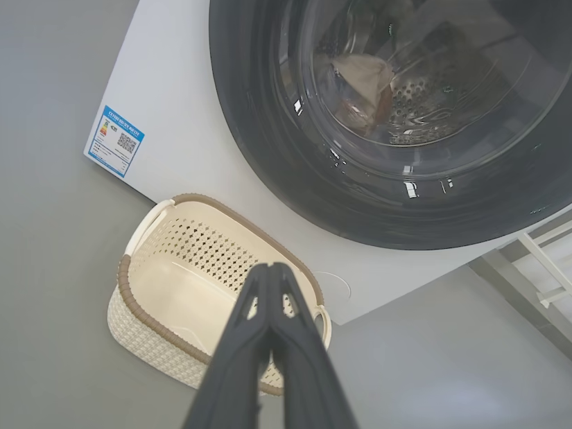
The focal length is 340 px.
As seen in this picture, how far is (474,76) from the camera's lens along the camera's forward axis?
41.7 cm

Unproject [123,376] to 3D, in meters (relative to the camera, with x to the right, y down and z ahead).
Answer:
(-0.204, 0.205, 0.419)

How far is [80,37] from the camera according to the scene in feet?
2.327

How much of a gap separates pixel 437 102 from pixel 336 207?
20.1 centimetres

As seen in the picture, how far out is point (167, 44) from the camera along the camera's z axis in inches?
15.90

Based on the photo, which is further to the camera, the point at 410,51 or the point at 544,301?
the point at 544,301

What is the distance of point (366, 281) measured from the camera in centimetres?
59.6

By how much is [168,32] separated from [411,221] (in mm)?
380

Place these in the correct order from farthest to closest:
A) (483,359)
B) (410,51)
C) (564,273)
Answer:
(564,273), (483,359), (410,51)

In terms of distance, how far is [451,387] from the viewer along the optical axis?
0.864 meters

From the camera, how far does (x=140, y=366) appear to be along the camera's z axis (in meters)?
0.438

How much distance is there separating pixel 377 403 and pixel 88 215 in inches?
24.63

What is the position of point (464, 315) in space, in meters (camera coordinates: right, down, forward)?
(0.603, 0.345, 1.156)

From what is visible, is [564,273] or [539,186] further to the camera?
[564,273]

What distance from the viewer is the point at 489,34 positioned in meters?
0.377

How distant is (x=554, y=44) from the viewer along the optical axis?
1.103 feet

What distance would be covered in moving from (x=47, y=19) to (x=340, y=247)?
0.763 m

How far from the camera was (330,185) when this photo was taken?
0.442 m

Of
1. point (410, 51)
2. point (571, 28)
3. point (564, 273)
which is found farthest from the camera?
point (564, 273)

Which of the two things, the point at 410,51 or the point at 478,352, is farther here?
the point at 478,352

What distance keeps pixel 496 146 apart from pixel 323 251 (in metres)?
0.287

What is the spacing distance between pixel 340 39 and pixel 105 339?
0.499 meters

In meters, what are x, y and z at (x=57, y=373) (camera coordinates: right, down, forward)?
(-0.261, 0.183, 0.377)
